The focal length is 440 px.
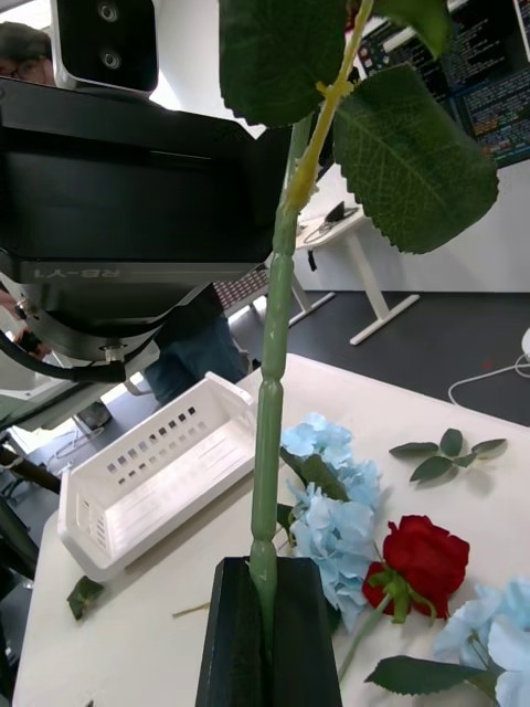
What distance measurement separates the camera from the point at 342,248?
3.452 meters

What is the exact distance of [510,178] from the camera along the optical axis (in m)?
1.957

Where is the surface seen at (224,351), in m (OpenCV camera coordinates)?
(-0.115, -0.011, 1.437)

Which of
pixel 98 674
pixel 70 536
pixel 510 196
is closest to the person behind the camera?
pixel 98 674

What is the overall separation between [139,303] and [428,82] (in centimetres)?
180.8

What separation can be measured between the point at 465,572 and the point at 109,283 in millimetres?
435

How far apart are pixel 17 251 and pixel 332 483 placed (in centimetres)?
44.2

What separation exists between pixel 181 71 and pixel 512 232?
9.712 ft

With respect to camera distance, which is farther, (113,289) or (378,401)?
(378,401)

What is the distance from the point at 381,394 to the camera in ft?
2.515

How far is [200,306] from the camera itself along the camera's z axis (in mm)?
1343

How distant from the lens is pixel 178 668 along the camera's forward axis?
488 millimetres

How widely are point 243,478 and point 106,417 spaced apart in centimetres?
368.6

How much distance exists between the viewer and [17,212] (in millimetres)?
141

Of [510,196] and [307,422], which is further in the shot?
[510,196]

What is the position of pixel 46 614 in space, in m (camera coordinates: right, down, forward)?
(-0.345, 0.421, 0.696)

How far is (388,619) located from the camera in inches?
16.48

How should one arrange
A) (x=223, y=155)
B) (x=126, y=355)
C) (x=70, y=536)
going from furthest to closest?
1. (x=70, y=536)
2. (x=126, y=355)
3. (x=223, y=155)

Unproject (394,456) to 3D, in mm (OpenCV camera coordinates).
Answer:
(192, 144, 615)

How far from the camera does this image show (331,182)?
3.006 metres

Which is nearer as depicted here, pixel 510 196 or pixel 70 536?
pixel 70 536

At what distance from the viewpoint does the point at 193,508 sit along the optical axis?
69.6 cm

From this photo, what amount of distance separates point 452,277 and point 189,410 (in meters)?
2.249
